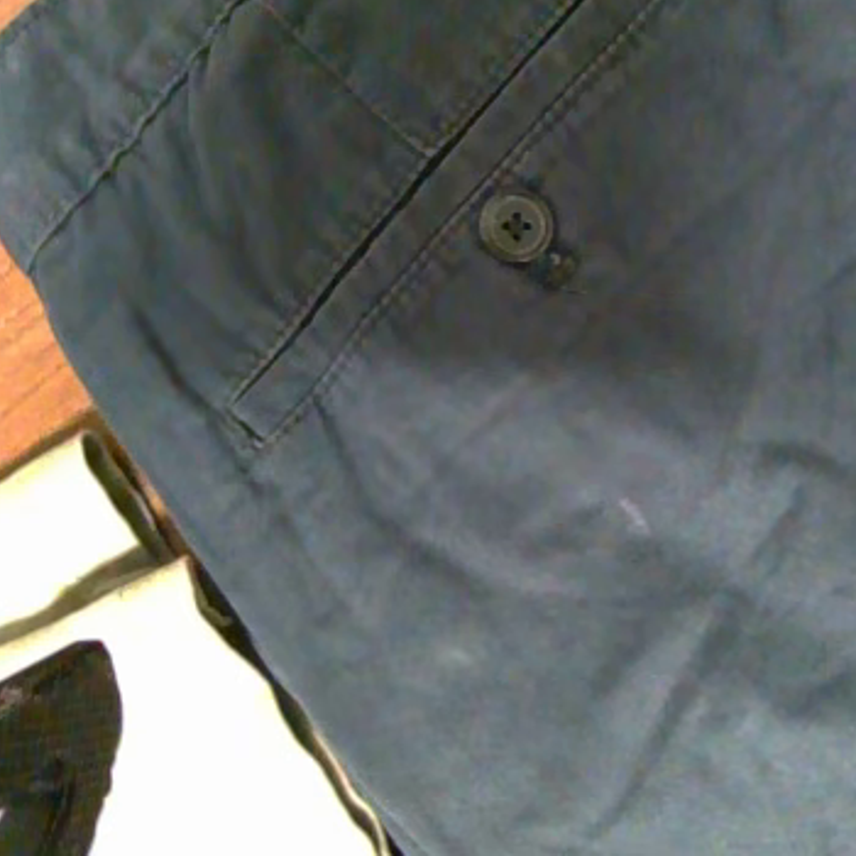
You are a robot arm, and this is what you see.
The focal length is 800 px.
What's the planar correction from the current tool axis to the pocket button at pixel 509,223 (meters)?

Right 0.001 meters, up 0.038 meters.

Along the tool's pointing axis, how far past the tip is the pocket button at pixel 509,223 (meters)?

Approximately 0.095 meters.

